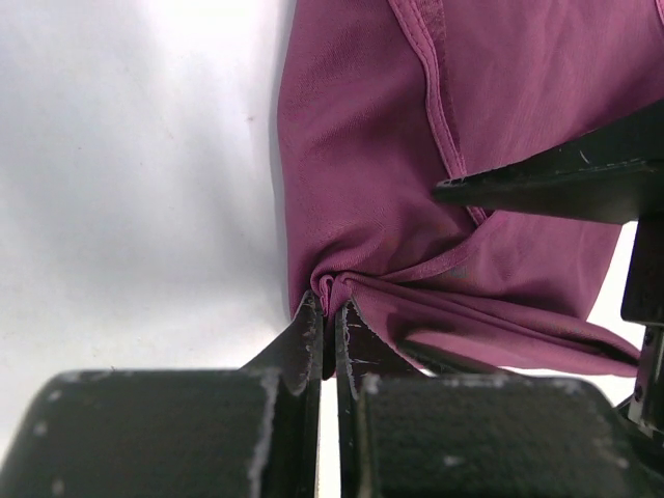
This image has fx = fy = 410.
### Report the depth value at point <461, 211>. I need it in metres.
Roughly 0.184 m.

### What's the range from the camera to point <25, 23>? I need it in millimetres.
Roughly 102 mm.

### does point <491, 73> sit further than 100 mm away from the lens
Yes.

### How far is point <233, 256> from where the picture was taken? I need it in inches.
Roughly 5.6 in.

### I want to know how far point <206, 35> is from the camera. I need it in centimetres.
Roughly 12.3 cm.

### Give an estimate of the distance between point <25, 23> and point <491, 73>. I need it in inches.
Roughly 6.6 in.

